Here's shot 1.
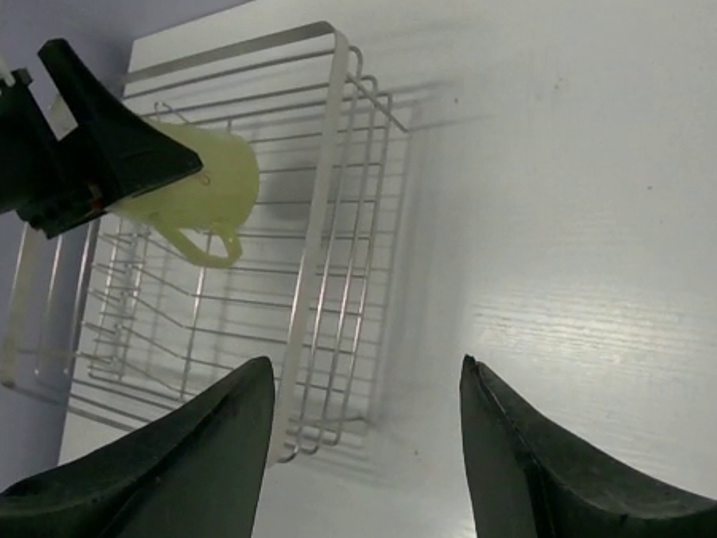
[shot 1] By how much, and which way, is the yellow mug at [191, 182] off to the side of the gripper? Left 5.6 inches
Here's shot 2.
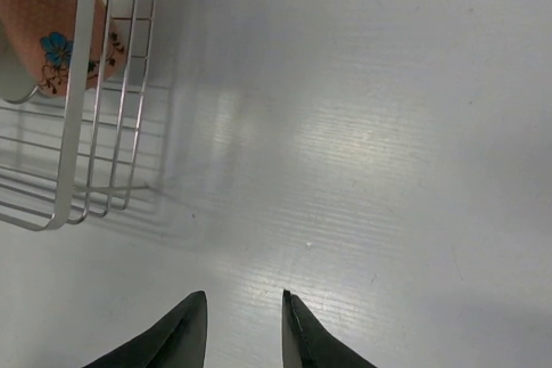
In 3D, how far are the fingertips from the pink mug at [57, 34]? 11.0 inches
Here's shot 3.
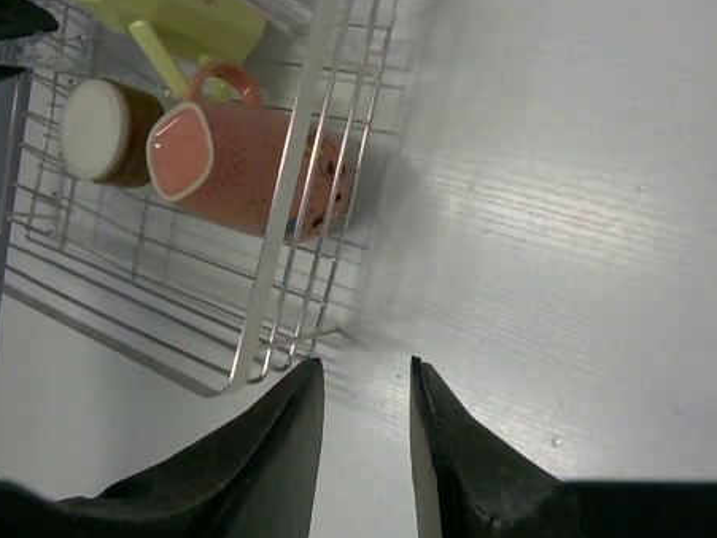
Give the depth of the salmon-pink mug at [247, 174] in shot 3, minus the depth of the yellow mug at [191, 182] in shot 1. -5.2 inches
